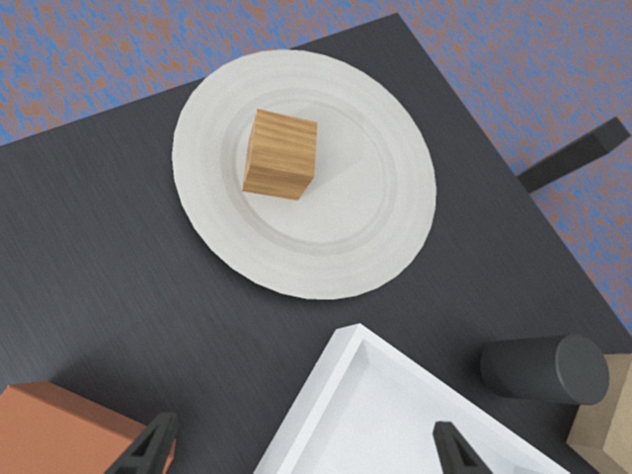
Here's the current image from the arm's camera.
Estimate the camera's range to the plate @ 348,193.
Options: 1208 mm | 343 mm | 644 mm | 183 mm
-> 343 mm
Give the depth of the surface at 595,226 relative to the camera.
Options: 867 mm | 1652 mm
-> 1652 mm
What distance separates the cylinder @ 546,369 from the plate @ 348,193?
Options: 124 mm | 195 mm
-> 195 mm
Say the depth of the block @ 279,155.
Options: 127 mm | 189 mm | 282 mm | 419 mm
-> 282 mm
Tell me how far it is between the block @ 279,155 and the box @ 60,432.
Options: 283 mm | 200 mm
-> 200 mm
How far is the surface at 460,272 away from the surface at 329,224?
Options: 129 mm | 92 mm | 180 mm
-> 129 mm
